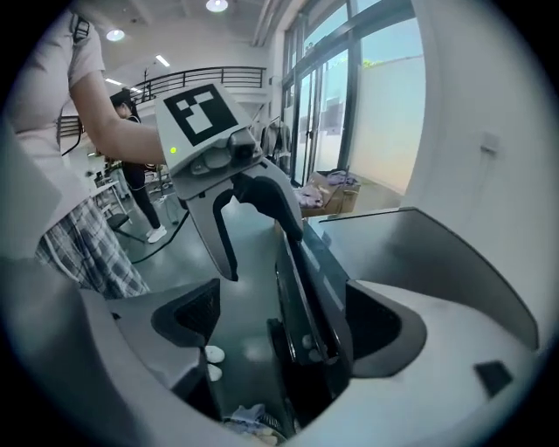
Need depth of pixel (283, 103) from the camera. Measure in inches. 122.9
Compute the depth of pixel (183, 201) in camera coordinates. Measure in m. 0.114
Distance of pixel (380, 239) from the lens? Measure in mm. 145
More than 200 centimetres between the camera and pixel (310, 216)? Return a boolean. False
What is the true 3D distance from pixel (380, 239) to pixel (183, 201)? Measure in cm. 23.1
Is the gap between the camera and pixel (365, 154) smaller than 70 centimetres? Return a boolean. False
